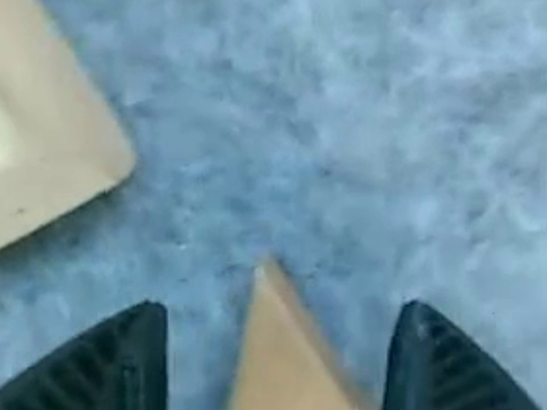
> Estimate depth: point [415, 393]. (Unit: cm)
Close to 10.5 cm.
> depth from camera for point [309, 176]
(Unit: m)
0.125 m or so.
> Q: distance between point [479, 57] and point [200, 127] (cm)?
roughly 3.9 cm
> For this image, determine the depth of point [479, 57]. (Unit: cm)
About 11.8 cm.
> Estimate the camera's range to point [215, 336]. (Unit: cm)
Roughly 13.4 cm from the viewpoint.
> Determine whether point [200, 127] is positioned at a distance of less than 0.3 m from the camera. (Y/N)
Y
